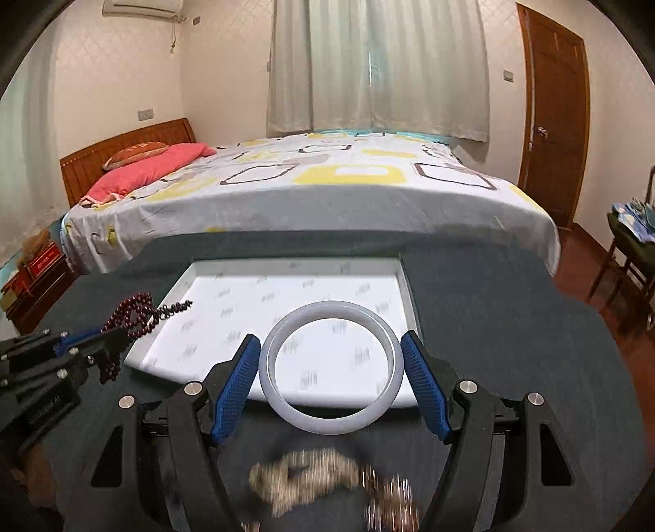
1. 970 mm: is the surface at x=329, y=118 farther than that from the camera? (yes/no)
Yes
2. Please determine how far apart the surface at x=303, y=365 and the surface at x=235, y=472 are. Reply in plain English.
The surface at x=303, y=365 and the surface at x=235, y=472 are 128 mm apart.
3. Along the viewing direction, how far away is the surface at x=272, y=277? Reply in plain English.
From the lens, the surface at x=272, y=277 is about 362 mm away.
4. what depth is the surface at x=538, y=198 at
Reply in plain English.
The range from the camera to the surface at x=538, y=198 is 1535 mm.
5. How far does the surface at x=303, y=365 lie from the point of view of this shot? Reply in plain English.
Seen from the camera, the surface at x=303, y=365 lies at a depth of 240 mm.
